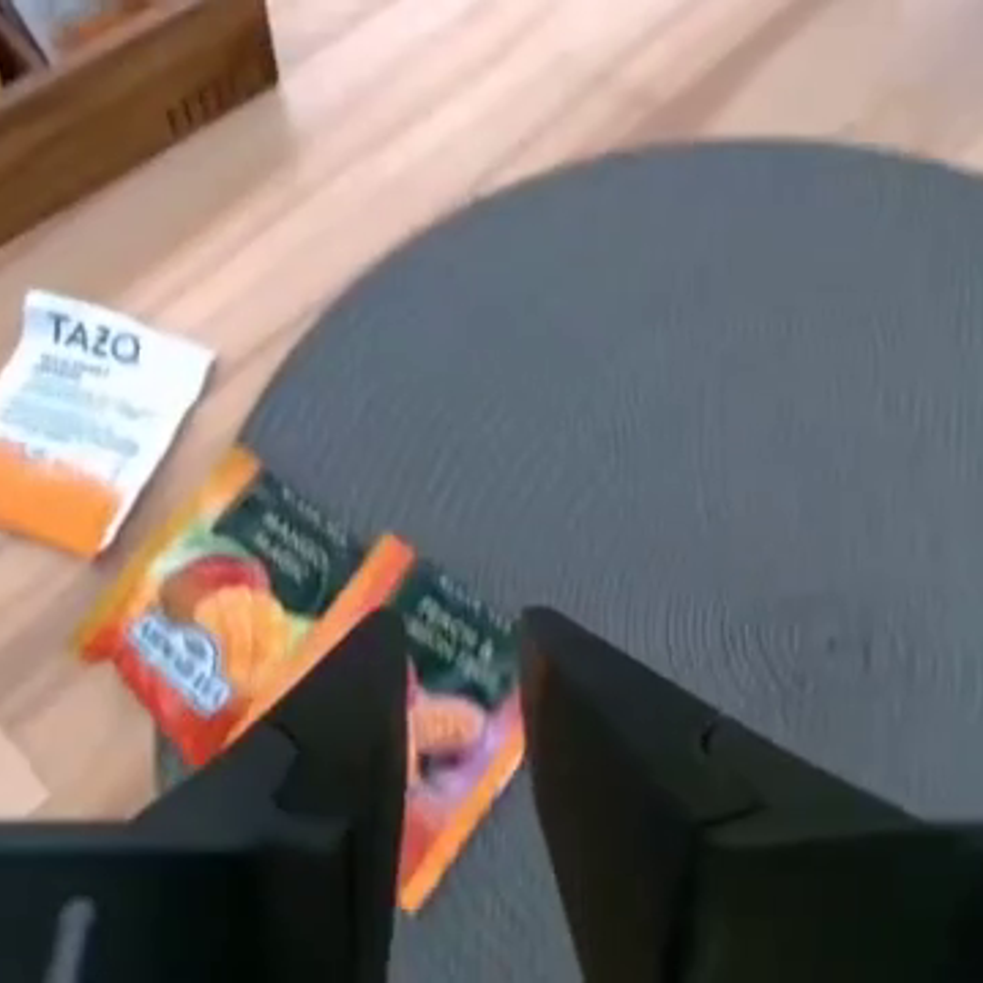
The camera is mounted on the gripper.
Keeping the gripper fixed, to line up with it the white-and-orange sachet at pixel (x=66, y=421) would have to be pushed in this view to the right.
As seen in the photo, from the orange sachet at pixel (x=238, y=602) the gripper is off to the right.
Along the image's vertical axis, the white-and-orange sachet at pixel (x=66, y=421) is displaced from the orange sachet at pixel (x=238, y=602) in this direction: up.
